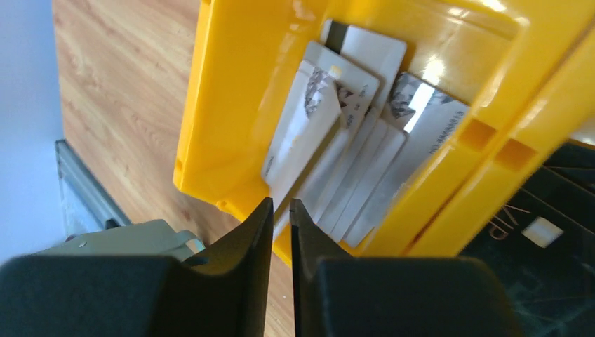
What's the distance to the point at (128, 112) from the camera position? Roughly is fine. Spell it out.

Thirty-six centimetres.

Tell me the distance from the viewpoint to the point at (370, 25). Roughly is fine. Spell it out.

Sixteen centimetres.

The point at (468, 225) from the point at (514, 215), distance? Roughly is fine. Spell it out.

Seven centimetres.

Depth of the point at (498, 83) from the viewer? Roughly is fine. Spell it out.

Seven centimetres.

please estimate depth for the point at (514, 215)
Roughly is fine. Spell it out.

Thirteen centimetres.

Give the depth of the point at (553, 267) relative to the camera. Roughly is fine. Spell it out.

Twelve centimetres.

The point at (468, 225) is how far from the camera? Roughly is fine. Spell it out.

Eight centimetres.

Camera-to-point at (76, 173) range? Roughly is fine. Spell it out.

Fifty-three centimetres.

